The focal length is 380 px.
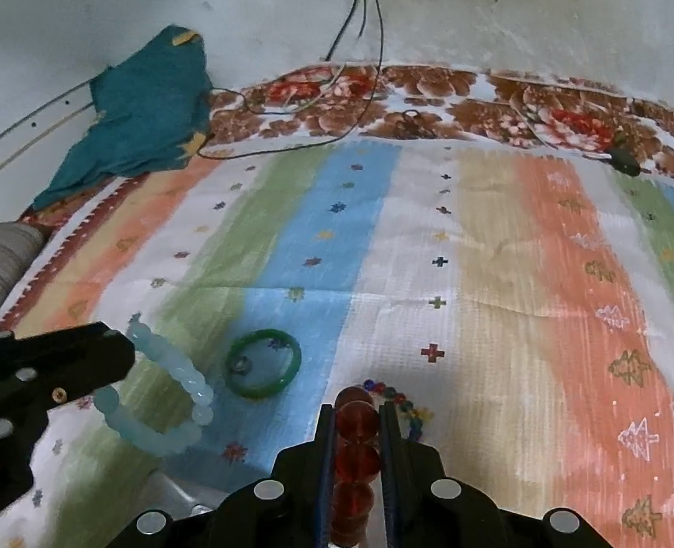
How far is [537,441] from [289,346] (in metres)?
0.228

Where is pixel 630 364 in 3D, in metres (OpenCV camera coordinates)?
(0.266, 0.074, 0.265)

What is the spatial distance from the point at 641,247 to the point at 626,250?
0.114ft

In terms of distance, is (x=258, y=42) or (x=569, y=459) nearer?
(x=569, y=459)

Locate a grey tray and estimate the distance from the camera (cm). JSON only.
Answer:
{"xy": [178, 496], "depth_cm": 20.4}

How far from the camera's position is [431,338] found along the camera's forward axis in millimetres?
323

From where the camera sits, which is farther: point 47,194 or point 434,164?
point 47,194

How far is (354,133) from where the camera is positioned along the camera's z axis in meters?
0.720

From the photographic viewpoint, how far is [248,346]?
351mm

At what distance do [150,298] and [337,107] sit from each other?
0.605m

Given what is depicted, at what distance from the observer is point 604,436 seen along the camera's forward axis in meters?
0.226

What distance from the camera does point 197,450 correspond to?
10.65 inches

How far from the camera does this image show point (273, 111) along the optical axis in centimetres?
85.0

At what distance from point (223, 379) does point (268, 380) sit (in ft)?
0.145

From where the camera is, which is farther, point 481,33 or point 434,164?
point 481,33

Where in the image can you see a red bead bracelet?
(359, 455)

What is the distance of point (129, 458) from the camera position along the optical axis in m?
0.263

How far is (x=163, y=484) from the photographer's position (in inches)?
7.91

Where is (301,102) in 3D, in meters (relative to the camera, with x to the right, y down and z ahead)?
(-0.089, -0.417, 0.860)
